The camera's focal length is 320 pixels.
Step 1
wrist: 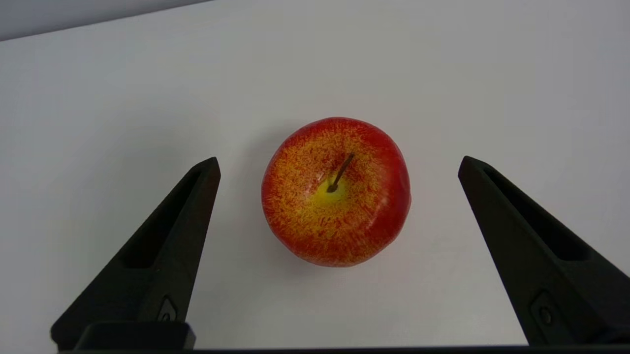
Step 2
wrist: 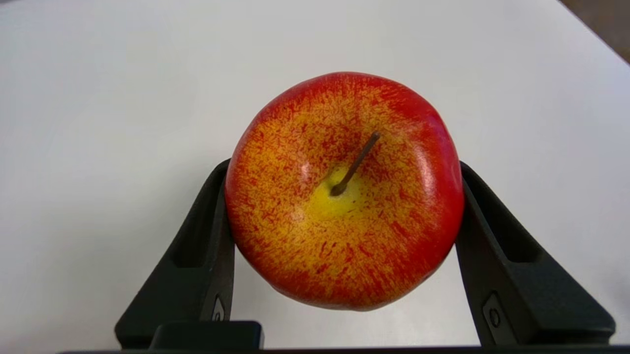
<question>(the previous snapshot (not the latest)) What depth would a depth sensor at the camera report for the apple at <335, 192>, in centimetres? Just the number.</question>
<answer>15.3</answer>
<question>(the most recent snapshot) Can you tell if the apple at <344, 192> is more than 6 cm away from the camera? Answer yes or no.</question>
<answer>yes</answer>
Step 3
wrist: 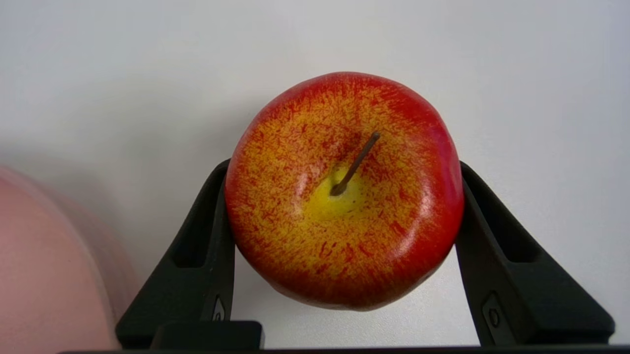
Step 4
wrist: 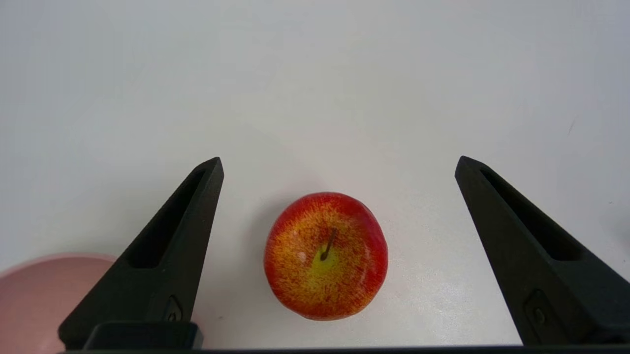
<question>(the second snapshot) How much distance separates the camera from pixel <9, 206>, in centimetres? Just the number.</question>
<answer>22.5</answer>
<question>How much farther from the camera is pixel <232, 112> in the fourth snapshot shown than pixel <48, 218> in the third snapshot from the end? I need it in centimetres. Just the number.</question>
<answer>5.9</answer>
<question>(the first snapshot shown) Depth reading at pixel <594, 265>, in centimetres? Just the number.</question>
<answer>7.2</answer>
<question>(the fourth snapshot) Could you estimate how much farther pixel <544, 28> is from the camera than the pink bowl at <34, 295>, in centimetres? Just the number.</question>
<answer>9.1</answer>
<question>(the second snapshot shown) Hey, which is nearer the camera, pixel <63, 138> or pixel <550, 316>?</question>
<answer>pixel <550, 316></answer>
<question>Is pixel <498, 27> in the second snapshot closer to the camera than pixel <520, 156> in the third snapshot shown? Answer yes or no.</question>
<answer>no</answer>
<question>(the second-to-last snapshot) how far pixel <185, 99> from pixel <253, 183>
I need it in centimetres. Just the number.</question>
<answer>11.5</answer>
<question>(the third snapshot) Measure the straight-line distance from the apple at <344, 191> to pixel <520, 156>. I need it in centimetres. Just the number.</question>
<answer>15.6</answer>
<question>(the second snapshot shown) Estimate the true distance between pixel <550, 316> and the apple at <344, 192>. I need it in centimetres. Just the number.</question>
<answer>5.2</answer>
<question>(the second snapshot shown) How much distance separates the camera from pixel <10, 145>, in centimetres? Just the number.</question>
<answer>24.1</answer>
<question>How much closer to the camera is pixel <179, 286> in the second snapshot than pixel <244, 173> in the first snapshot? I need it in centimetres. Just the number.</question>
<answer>15.6</answer>
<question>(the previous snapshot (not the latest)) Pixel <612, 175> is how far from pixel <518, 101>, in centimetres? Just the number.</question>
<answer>7.4</answer>
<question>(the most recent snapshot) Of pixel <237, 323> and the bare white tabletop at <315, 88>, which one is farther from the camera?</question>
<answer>bare white tabletop at <315, 88></answer>
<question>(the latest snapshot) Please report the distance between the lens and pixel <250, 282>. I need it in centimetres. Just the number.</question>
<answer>24.1</answer>
